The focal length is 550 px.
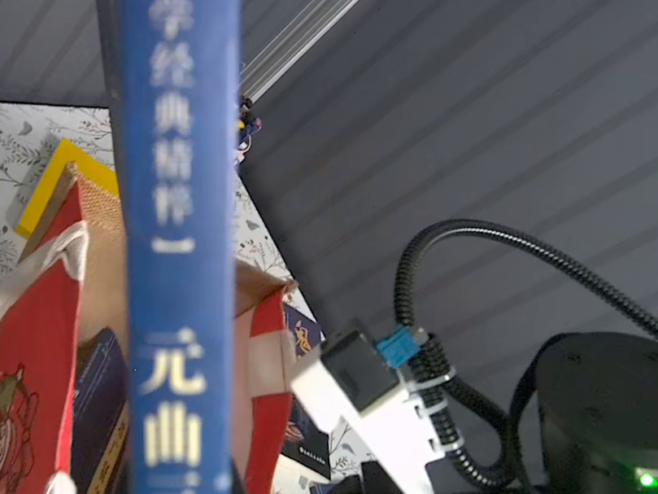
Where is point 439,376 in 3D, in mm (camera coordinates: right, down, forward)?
(48, 57, 304)

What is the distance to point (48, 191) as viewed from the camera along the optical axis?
55.7 cm

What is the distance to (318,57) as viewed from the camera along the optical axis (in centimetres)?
85.8

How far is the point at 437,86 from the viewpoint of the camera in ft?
2.593

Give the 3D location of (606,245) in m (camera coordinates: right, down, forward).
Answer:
(0.297, -0.009, 0.740)

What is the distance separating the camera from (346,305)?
89.2 centimetres

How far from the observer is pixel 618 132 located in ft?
2.352

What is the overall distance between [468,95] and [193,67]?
776 millimetres

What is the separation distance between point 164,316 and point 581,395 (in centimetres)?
23.3

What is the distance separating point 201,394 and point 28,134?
0.650 metres

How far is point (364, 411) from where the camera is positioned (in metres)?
0.277

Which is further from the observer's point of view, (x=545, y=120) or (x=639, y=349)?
(x=545, y=120)

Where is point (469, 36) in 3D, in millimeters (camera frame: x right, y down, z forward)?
(173, -259, 764)

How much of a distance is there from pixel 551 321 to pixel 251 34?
524 millimetres

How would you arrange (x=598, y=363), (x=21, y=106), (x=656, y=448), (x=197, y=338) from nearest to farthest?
(x=197, y=338) → (x=656, y=448) → (x=598, y=363) → (x=21, y=106)

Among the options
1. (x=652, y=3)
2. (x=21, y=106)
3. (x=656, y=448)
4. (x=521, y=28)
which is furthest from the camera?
(x=521, y=28)

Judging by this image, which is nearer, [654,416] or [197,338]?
[197,338]

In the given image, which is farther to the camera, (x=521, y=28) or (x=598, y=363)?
(x=521, y=28)

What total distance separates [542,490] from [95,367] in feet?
0.899

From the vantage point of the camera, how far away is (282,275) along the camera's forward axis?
88.1 cm

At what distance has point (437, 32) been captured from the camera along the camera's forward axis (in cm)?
78.0

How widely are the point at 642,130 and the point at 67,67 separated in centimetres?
66.0

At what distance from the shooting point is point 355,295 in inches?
34.76
